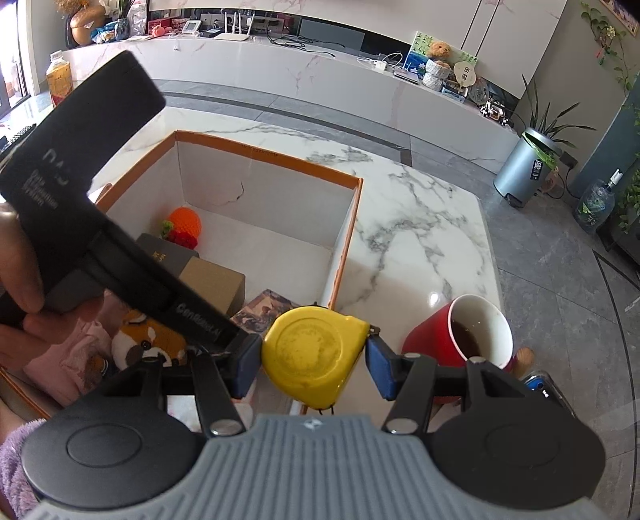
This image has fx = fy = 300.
* **the point at (562, 233) distance from viewpoint:** 1.419 metres
* **farther object (the point at (429, 261) | the point at (191, 152)):** The point at (429, 261)
* **range the point at (562, 233) to the point at (191, 152):** 2.044 metres
* **closest to lens, the point at (427, 327) or the point at (532, 237):** The point at (427, 327)
* **which nearer the point at (197, 269) vs the point at (405, 371):** The point at (405, 371)
